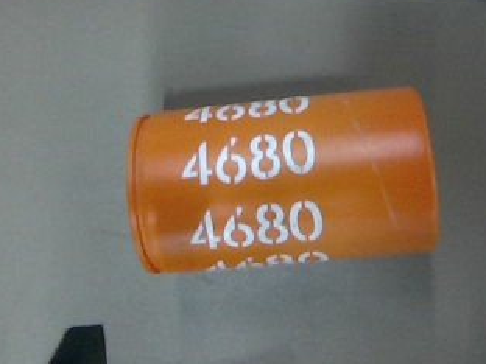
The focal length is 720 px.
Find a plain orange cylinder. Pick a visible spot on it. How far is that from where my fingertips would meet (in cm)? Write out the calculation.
Where the fingertips would meet: pixel (320, 339), depth ~ 16.0 cm
Plain orange cylinder: pixel (299, 179), depth ~ 18.5 cm
Forward = object depth - fingertip depth = 18.5 - 16.0 = 2.5 cm
Right of the fingertips ~ -0.3 cm
Down from the fingertips ~ -3.2 cm
Total distance = sqrt(forward**2 + right**2 + down**2) = sqrt(2.5**2 + (-0.3)**2 + (-3.2)**2) = 4.1 cm
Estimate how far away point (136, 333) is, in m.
0.236
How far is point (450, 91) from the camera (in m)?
0.227
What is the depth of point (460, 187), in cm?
22.7
